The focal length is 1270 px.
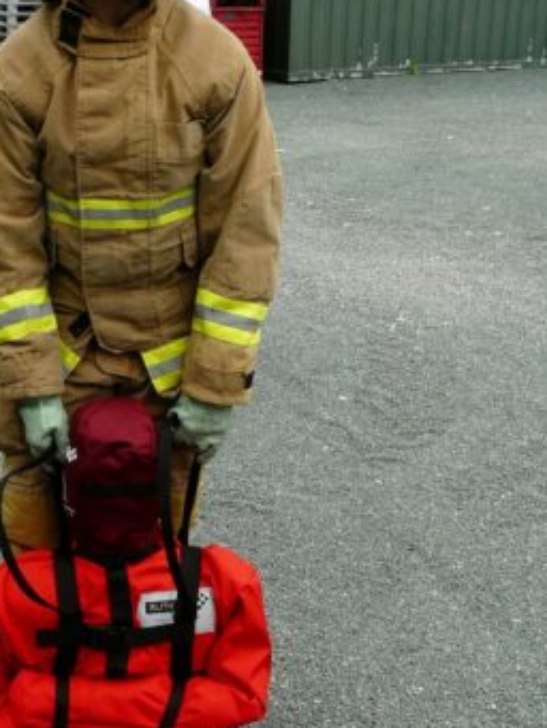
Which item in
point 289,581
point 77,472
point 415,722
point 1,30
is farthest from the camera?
point 1,30

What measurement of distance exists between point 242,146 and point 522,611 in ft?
5.83

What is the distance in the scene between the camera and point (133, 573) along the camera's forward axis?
2712 millimetres

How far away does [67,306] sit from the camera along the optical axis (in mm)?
2735

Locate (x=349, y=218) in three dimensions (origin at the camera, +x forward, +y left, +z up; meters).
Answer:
(8.75, -0.51, 0.97)

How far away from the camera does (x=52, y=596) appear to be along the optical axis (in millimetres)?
2653

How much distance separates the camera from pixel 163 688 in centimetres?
270

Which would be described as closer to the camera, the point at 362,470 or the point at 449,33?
the point at 362,470

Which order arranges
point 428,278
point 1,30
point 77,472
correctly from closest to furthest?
point 77,472
point 428,278
point 1,30

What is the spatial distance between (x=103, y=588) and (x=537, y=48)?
759 inches

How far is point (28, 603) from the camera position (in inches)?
105

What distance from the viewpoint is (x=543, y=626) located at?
12.0 ft

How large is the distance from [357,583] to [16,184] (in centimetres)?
180

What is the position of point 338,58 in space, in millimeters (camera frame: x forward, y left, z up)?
(18336, -892, 4253)

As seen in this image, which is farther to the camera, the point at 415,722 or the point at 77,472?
the point at 415,722

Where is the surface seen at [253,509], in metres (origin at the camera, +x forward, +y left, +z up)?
(4.33, 0.07, -0.50)

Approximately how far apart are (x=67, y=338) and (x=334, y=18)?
53.0 feet

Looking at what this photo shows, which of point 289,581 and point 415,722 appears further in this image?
point 289,581

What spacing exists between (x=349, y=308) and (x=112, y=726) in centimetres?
417

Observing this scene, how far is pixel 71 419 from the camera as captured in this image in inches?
104

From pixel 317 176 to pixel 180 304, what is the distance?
7720mm

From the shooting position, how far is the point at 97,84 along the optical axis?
2.53 m

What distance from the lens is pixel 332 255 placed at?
7768mm
